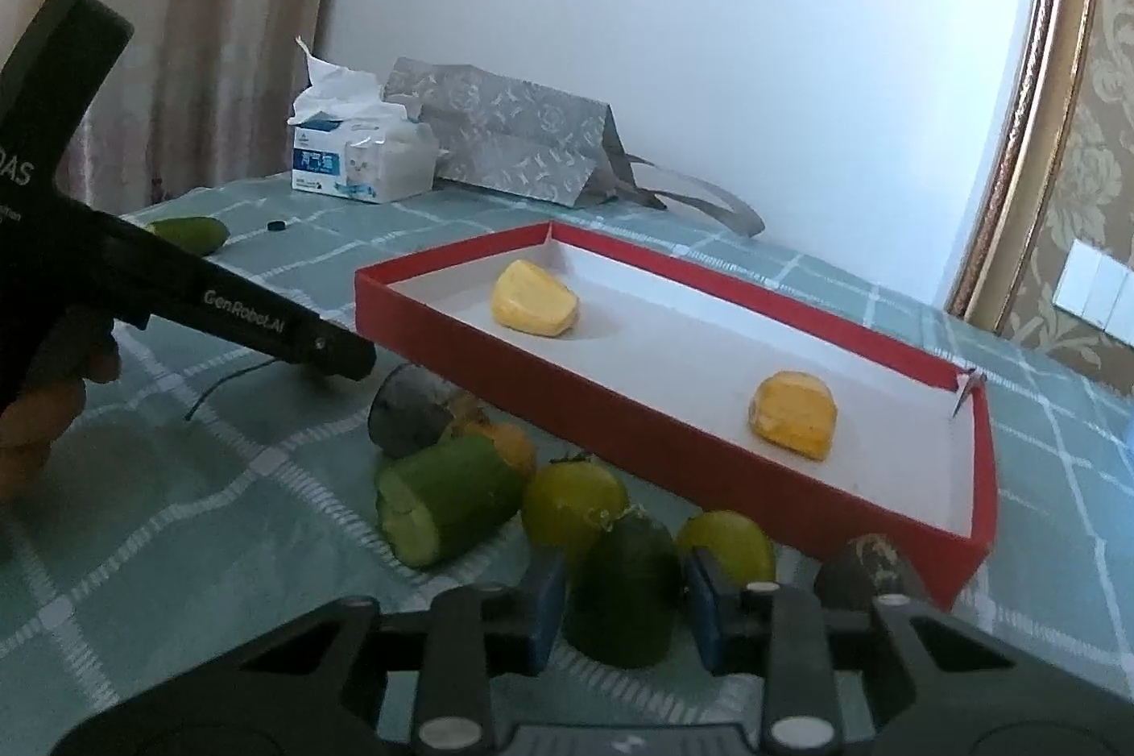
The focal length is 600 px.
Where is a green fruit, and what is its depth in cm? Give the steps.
Pixel: (735, 542)
Endpoints: (687, 522), (775, 571)
Apparent size = √((775 − 687)² + (571 − 522)²) = 101 px
Actual size ≈ 3.1 cm
Distance from the camera = focal length × actual size / apparent size = 600 × 3.1 / 101 = 18.4 cm
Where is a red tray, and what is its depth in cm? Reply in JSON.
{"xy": [655, 374], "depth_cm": 32.0}
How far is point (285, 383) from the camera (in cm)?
24.6
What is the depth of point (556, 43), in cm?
81.8
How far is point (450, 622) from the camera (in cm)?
8.2
